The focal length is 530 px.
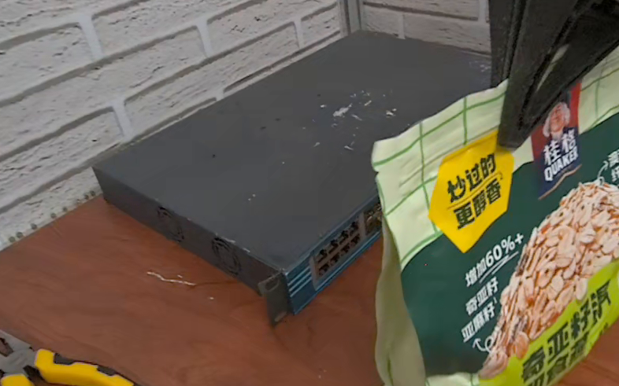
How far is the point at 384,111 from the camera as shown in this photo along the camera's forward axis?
1.991 feet

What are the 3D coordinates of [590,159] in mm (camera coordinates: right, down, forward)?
(152, -17, 264)

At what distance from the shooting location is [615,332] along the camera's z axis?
370mm

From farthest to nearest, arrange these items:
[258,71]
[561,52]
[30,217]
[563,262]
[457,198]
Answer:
[258,71] > [30,217] > [563,262] > [457,198] > [561,52]

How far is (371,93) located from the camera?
25.48 inches

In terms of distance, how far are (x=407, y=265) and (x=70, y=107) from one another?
513mm

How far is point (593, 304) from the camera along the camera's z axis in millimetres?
328

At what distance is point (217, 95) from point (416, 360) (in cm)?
57.0

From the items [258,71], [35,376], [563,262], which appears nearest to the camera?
[563,262]

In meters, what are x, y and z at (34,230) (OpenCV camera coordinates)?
(-0.287, 0.039, 0.639)

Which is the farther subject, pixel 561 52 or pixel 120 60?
pixel 120 60

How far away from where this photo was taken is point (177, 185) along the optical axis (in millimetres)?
548

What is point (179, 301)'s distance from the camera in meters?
0.484

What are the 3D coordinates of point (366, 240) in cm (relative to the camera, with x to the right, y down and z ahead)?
(5.7, 4.3, 49.0)

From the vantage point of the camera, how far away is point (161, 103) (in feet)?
2.326

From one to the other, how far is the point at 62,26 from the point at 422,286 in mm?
517

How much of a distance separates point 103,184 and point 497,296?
46.4 cm

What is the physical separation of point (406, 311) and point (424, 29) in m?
0.660

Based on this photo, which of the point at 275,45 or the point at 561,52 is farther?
the point at 275,45

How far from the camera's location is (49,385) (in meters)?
0.437

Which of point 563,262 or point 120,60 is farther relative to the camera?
point 120,60

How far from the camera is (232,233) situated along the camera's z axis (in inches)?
18.62

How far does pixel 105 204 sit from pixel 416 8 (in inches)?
20.09
